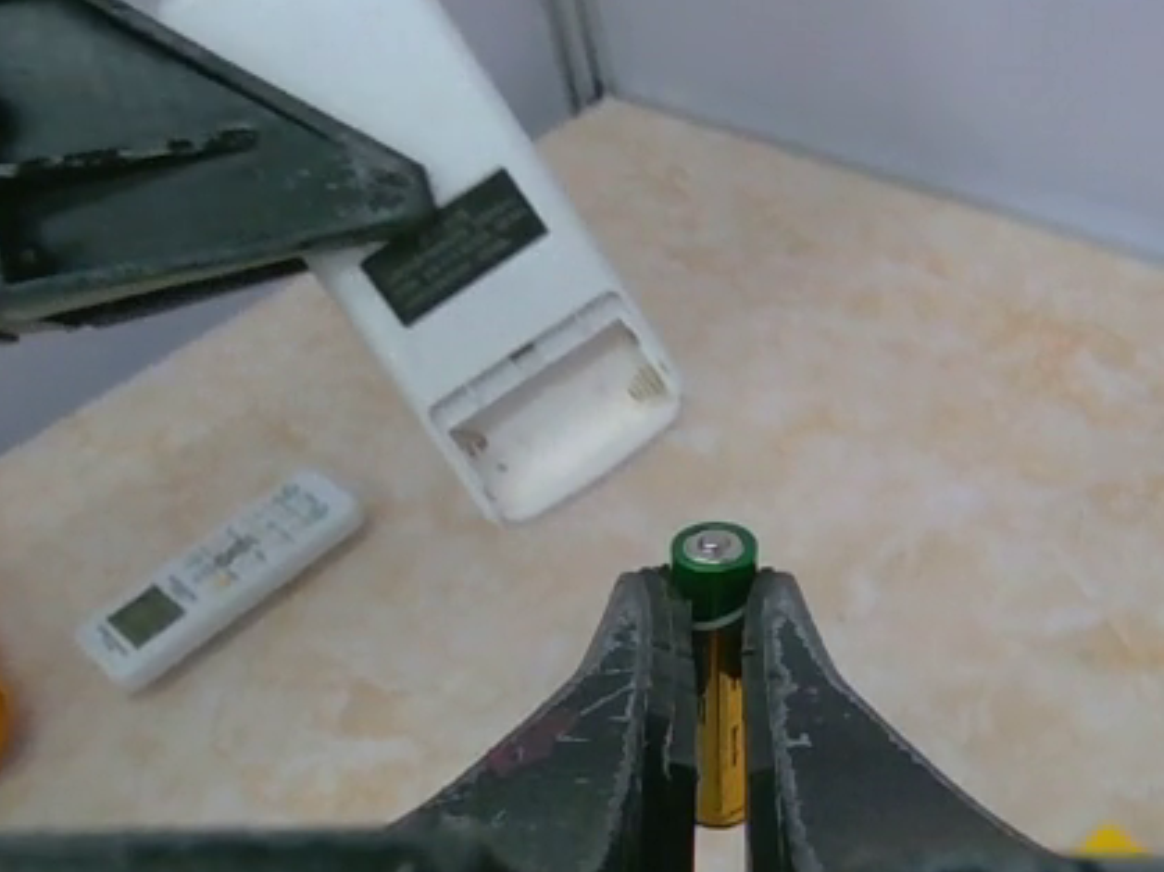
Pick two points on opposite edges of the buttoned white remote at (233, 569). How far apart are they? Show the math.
Physical size: about 12.6 cm
Edge pixels: (101, 664), (343, 492)
Size in pixels = sqrt((343 - 101)^2 + (664 - 492)^2) = 297 px
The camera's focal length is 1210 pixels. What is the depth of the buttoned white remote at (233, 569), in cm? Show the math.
Distance from the camera = focal length * physical size / size in pixels = 1210 * 12.6 / 297 = 51.3 cm
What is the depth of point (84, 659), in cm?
54.2
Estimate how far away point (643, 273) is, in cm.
72.8
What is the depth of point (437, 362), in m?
0.251
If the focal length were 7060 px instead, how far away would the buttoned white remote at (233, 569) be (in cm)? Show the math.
Distance from the camera = focal length * physical size / size in pixels = 7060 * 12.6 / 297 = 299.5 cm
